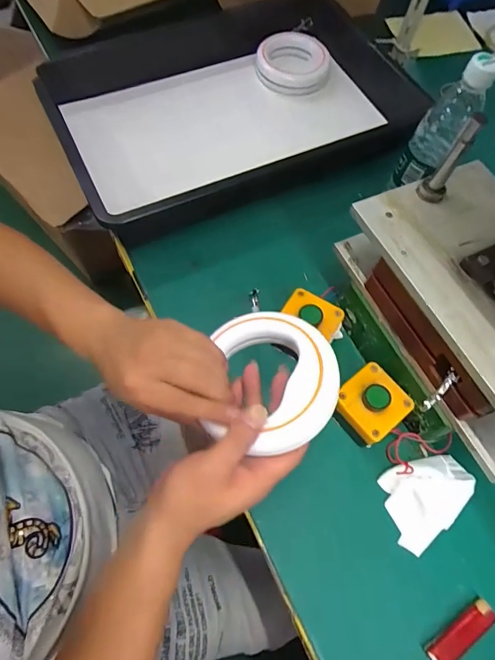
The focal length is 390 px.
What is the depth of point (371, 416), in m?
0.418
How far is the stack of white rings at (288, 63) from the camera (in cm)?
72.1
